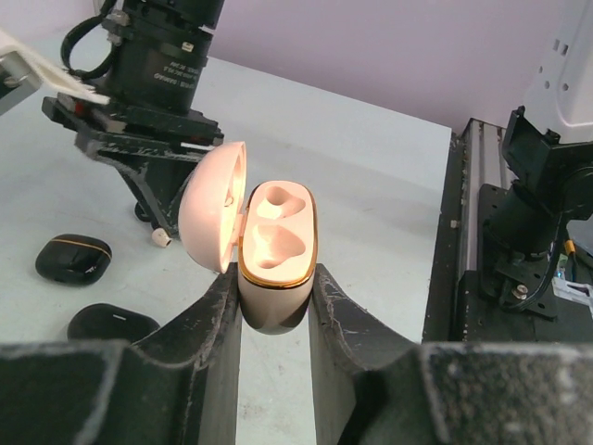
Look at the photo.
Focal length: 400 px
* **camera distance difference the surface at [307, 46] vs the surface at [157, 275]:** 358 mm.
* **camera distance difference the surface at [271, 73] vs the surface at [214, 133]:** 469 mm.
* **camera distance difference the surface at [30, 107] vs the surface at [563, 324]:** 138 mm.
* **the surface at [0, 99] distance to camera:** 196 mm.
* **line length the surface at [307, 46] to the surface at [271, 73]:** 87 mm.
